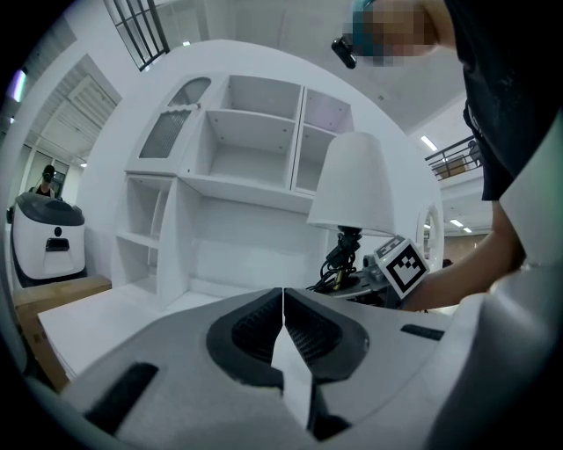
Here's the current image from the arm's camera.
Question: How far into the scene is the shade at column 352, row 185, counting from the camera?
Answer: 167 millimeters or so.

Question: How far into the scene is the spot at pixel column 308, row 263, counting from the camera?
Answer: 669 millimeters or so.

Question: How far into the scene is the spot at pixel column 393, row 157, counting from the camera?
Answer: 784 millimeters or so.

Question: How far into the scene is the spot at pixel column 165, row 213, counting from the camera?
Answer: 350 millimeters or so.

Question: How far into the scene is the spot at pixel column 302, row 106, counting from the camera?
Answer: 473 millimeters or so.

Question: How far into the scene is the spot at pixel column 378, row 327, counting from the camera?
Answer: 46 millimeters or so.

